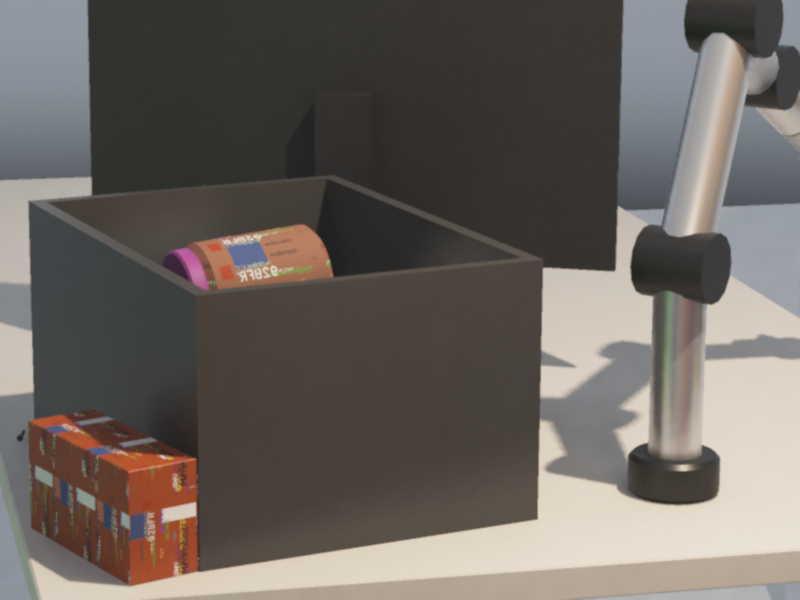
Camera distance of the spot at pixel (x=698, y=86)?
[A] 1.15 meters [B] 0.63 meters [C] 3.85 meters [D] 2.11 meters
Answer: D
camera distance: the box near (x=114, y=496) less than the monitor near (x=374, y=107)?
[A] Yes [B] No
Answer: A
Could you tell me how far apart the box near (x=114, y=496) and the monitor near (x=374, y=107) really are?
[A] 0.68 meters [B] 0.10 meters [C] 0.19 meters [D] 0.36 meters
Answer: A
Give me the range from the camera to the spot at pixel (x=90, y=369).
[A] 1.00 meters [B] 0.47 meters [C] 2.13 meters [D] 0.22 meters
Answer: C
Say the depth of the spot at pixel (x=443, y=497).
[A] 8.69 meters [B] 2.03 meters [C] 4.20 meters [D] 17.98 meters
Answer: B
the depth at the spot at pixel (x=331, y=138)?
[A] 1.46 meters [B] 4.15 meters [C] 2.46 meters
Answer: C
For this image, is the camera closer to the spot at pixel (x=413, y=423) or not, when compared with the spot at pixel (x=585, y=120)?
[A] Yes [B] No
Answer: A
